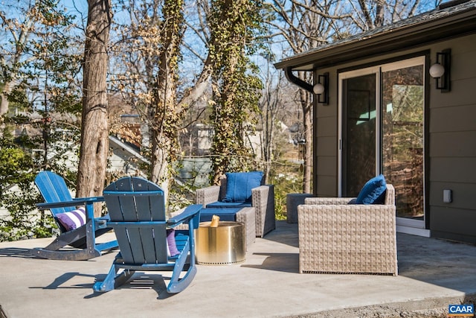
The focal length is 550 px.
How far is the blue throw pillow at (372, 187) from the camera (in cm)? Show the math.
Opposite edges: (359, 192), (385, 192)
Physical size ≈ 21.8 cm
Apparent size = 385 - 359 = 26 px
Distance from the camera = focal length × physical size / apparent size = 550 × 21.8 / 26 = 461.2 cm
